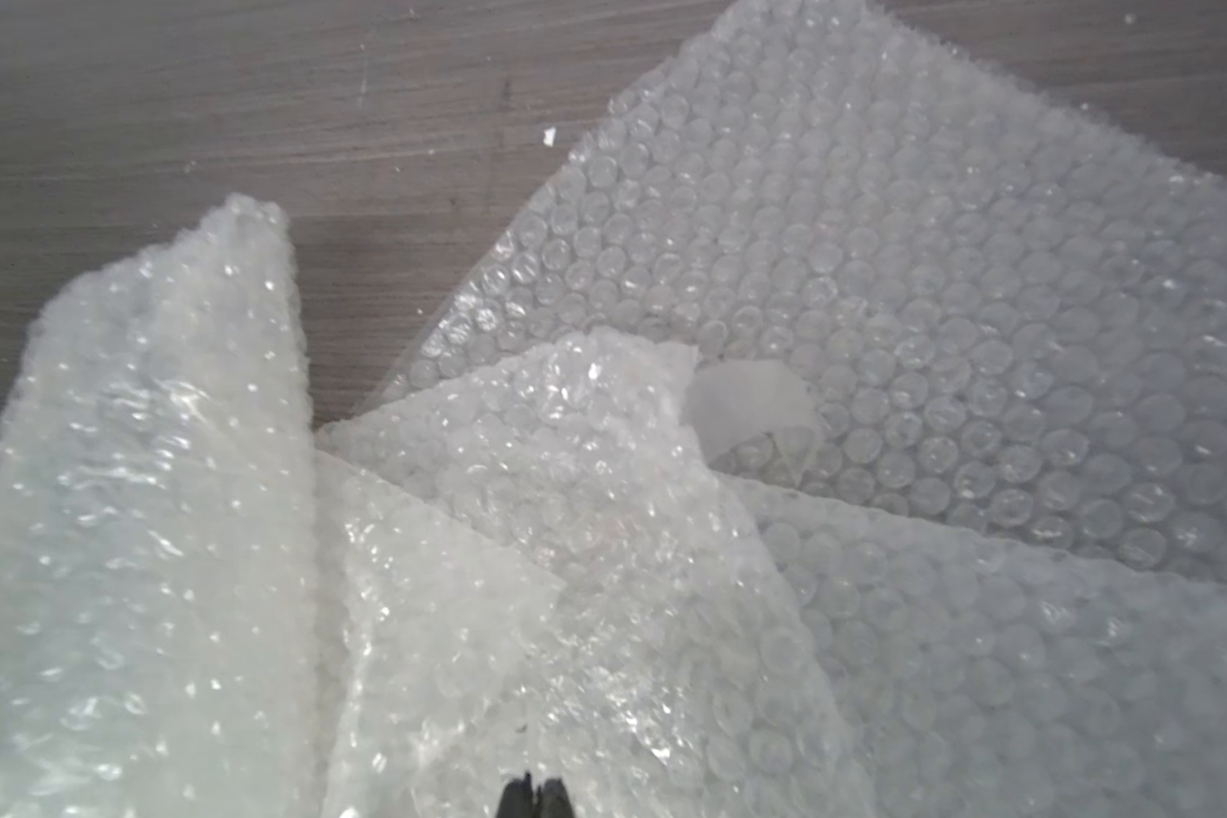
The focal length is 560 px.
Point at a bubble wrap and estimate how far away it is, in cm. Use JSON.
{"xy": [1071, 333], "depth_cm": 14.2}
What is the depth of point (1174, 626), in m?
0.123
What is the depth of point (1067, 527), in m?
0.133
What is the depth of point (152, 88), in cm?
25.2
